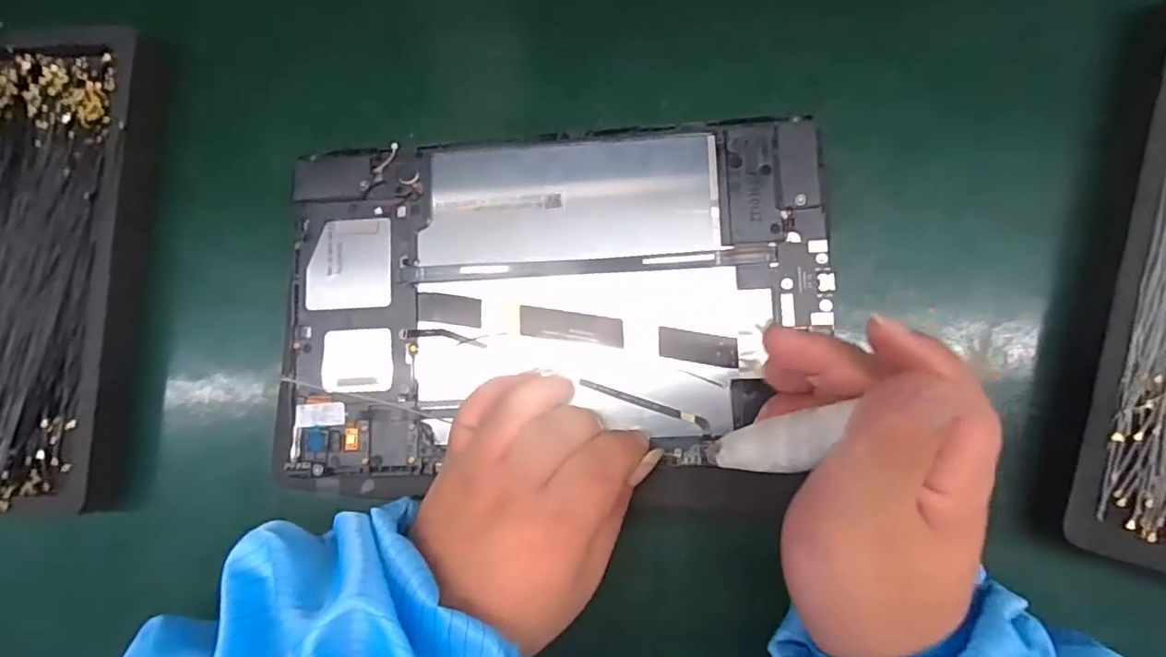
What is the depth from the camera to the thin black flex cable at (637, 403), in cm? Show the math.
Opposite edges: (580, 379), (710, 429)
Real size across the view ~ 6.0 cm
Apparent size = sqrt((710 - 580)**2 + (429 - 379)**2) = 139 px
Focal length ~ 590 px
Depth = focal length * real size / apparent size = 590 * 6.0 / 139 = 25.5 cm
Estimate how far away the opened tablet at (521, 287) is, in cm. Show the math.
Opposite edges: (288, 329), (837, 286)
Real size across the view ~ 24.4 cm
Apparent size = sqrt((837 - 288)**2 + (329 - 286)**2) = 551 px
Depth = focal length * real size / apparent size = 590 * 24.4 / 551 = 26.1 cm
